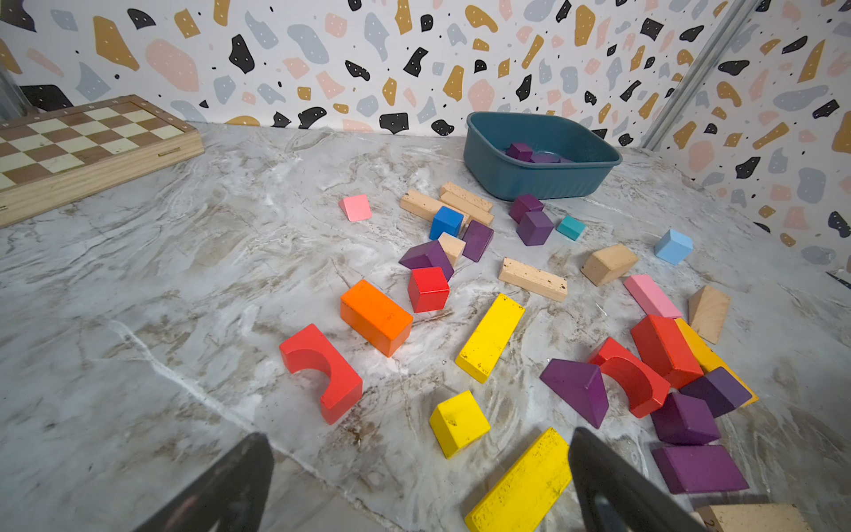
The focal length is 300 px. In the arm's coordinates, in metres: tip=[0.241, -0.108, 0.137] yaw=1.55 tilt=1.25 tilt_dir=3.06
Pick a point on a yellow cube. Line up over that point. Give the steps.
Yellow cube: at (458, 421)
Where the gripper would land: (383, 511)
Offset right in the image ≈ 0.043 m
Offset up in the image ≈ 0.042 m
Image right, in the arm's axes = (cos(yaw), sin(yaw)) = (cos(1.55), sin(1.55)) = (0.021, 1.000)
Image up, in the arm's axes = (-sin(yaw), cos(yaw)) = (-1.000, 0.021)
Move = offset right * image right + offset up * image up = 0.043 * (0.021, 1.000) + 0.042 * (-1.000, 0.021) = (-0.041, 0.044) m
New position = tip + move = (0.241, -0.108) + (-0.041, 0.044) = (0.200, -0.064) m
Distance to move = sqrt((-0.041)^2 + 0.044^2) = 0.060 m
Already lined up (within 0.02 m)? 0.060 >= 0.02, so no
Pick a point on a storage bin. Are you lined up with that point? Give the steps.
Storage bin: at (530, 180)
Where the gripper would land: (383, 511)
Offset right in the image ≈ 0.175 m
Offset up in the image ≈ 0.356 m
Image right, in the arm's axes = (cos(yaw), sin(yaw)) = (cos(1.55), sin(1.55)) = (0.021, 1.000)
Image up, in the arm's axes = (-sin(yaw), cos(yaw)) = (-1.000, 0.021)
Move = offset right * image right + offset up * image up = 0.175 * (0.021, 1.000) + 0.356 * (-1.000, 0.021) = (-0.352, 0.182) m
New position = tip + move = (0.241, -0.108) + (-0.352, 0.182) = (-0.111, 0.074) m
Distance to move = sqrt((-0.352)^2 + 0.182^2) = 0.396 m
Lined up (within 0.02 m)? 0.396 >= 0.02, so no
